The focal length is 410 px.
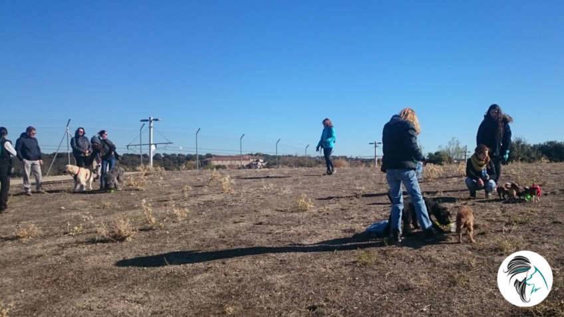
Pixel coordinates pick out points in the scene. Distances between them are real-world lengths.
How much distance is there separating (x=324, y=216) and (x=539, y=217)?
3.25 meters

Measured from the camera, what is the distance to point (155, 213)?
8.59 meters

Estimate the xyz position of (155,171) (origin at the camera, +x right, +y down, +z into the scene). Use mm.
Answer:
(-5438, 560, 17625)

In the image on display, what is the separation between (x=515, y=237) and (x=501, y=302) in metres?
1.82

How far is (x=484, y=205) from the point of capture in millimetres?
6977

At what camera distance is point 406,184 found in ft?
17.1

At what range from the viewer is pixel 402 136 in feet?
16.9

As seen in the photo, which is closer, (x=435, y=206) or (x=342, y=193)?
(x=435, y=206)

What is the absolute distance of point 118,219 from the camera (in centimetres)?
756

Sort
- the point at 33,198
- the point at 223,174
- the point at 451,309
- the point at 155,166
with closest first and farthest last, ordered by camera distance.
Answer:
the point at 451,309 → the point at 33,198 → the point at 223,174 → the point at 155,166

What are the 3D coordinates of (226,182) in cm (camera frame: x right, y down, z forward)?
(-154, 67, 1132)

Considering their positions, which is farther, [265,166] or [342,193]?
[265,166]

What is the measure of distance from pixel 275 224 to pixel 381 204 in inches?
89.0

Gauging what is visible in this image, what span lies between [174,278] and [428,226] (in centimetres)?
325

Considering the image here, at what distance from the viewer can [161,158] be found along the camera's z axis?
2666 centimetres

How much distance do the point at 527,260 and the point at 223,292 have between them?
3091mm

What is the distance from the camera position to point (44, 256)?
620 centimetres

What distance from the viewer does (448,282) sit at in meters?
4.01

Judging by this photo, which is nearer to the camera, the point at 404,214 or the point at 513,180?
the point at 404,214

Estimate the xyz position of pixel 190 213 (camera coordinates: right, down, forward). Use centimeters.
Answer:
(-189, 114, 846)

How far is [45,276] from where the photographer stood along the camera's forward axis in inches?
213

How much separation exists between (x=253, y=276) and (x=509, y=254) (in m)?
2.83

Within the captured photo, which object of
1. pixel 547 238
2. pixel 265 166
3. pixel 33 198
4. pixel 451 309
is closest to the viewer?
pixel 451 309
